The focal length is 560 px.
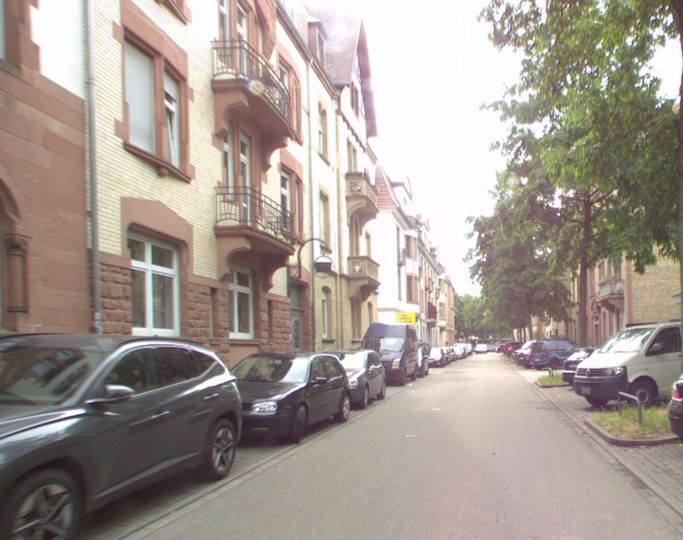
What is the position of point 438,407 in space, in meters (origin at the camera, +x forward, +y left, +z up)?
(13.66, -2.48, -3.39)

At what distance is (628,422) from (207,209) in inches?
421

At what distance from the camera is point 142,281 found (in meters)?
12.4

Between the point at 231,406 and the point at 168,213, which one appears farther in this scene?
the point at 168,213

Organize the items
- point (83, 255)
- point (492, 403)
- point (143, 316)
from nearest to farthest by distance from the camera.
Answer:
point (83, 255), point (143, 316), point (492, 403)

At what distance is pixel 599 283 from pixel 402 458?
30.8 m

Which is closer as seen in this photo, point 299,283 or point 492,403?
point 492,403

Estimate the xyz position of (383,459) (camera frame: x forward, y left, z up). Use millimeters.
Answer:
(7314, -572, -2500)

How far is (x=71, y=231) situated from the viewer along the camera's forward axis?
10399 mm

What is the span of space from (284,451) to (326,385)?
2242 millimetres

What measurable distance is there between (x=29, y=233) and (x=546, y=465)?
317 inches

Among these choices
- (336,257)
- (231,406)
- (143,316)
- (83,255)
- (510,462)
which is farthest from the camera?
(336,257)

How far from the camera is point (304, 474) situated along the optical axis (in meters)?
6.73

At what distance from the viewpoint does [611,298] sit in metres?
31.5

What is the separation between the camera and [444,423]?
10649mm

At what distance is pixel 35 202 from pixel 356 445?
5838 millimetres

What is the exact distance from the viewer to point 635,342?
12806 mm

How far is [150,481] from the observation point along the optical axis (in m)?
5.82

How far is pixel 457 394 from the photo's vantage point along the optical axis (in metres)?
17.3

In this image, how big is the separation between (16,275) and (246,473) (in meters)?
4.66

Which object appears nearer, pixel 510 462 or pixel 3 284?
pixel 510 462

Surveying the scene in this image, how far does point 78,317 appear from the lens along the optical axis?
10305 millimetres

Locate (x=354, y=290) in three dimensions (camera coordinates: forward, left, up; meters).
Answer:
(26.15, -0.82, -0.92)
